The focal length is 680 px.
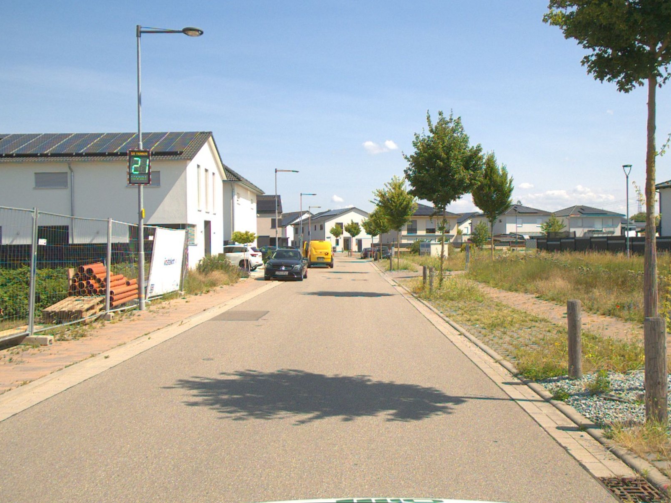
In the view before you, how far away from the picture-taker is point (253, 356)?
9.69 m

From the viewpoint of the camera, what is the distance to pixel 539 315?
1410 cm

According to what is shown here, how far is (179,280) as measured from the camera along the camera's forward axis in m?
20.8

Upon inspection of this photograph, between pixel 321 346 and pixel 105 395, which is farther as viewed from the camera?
pixel 321 346

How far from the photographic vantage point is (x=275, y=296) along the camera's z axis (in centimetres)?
2142

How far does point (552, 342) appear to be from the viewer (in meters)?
10.2

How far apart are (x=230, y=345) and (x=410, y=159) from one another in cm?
1342

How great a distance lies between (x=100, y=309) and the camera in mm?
13786

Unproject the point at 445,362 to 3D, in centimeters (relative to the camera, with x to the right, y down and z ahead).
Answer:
(150, 144, 920)

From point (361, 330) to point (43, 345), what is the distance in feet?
17.9

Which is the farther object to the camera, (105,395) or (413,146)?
(413,146)

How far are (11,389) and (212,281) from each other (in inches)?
719

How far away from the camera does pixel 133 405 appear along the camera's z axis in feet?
21.7

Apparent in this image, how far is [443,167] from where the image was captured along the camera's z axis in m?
21.5

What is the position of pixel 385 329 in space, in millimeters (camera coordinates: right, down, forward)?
(947, 1418, 12902)

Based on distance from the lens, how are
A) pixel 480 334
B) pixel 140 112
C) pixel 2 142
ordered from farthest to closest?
1. pixel 2 142
2. pixel 140 112
3. pixel 480 334

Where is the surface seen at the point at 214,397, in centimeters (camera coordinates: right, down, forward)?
(-125, 143, 701)

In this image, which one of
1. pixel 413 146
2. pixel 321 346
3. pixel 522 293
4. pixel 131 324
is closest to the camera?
pixel 321 346

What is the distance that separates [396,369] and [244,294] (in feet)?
45.9

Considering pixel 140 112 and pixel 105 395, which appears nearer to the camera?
pixel 105 395

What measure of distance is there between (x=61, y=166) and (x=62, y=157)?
1.78ft

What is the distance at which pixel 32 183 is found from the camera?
33529 millimetres

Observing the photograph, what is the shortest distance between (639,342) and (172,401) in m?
6.09
